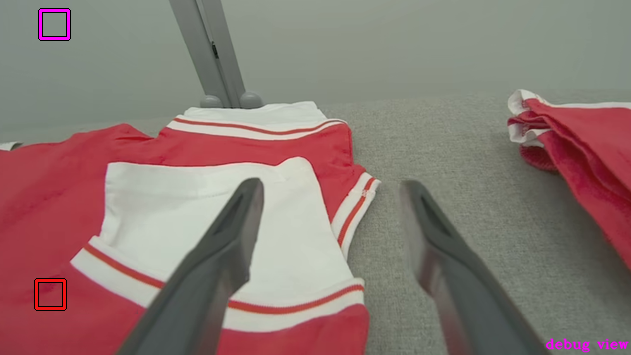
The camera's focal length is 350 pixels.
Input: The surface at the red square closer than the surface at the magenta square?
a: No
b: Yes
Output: b
